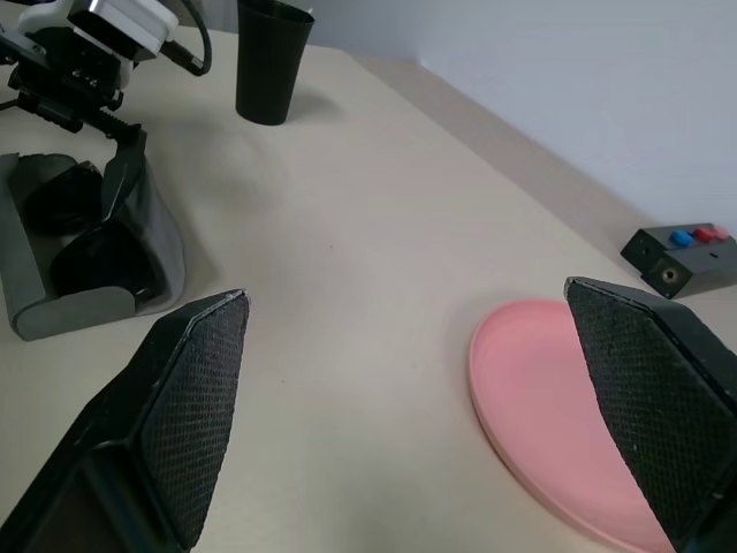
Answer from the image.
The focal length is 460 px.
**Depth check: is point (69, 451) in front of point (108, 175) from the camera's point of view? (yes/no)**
yes

